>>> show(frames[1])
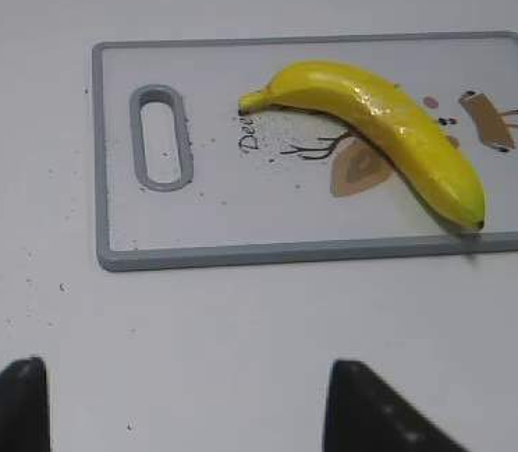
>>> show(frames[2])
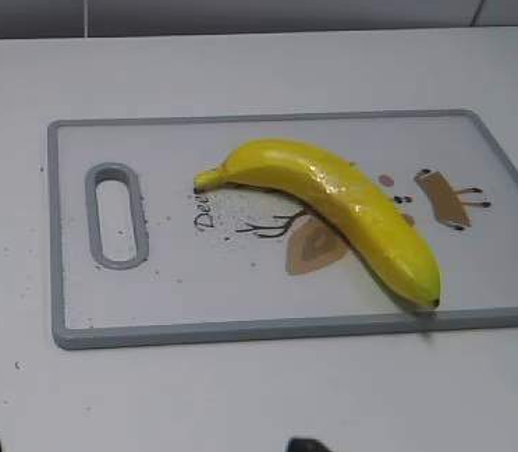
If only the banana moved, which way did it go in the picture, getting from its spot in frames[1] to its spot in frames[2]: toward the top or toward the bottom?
toward the bottom

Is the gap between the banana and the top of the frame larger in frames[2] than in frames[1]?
yes

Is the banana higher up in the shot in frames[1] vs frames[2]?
yes

